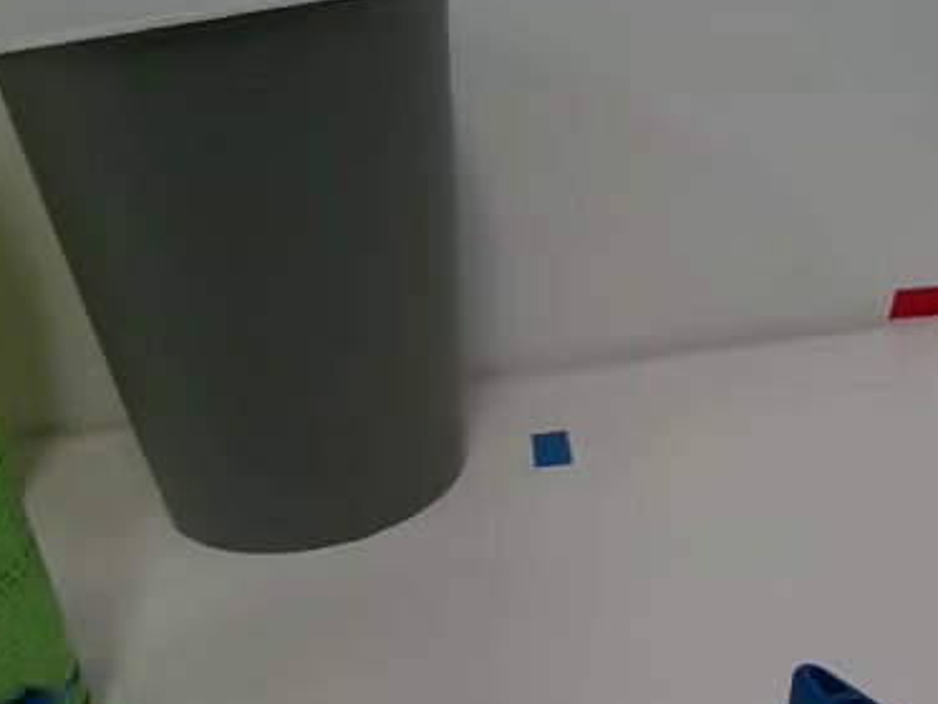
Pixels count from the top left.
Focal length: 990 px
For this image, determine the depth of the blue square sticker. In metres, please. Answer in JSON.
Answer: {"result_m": 0.516}
